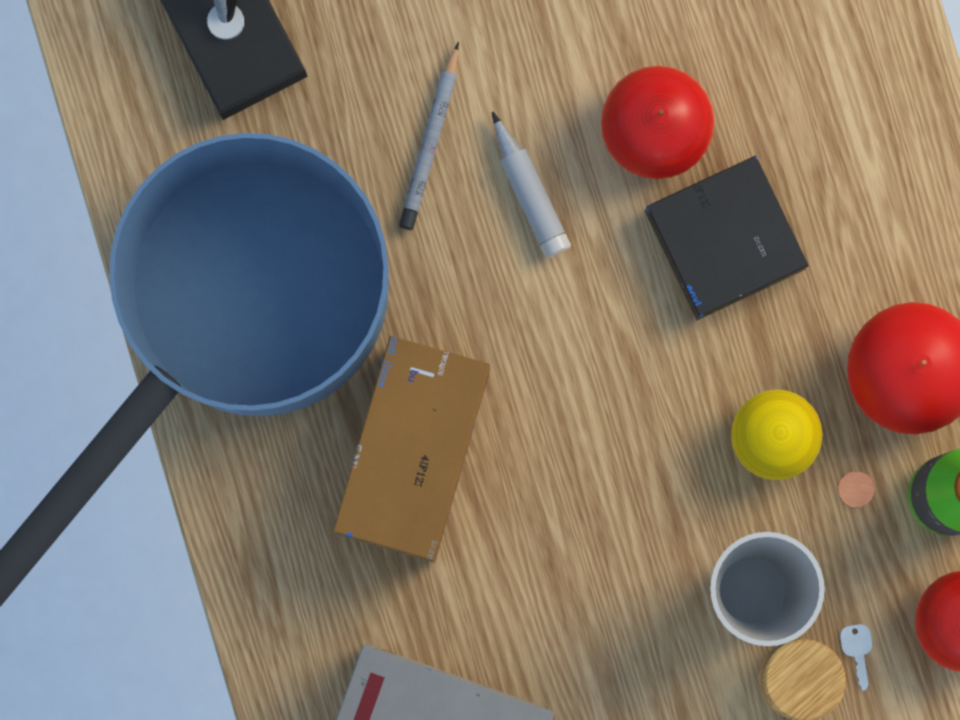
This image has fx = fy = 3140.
The distance from the camera to the pen @ x=429, y=143 is 2.0 m.
The marker @ x=530, y=192 has a depth from the camera of 2.0 m.
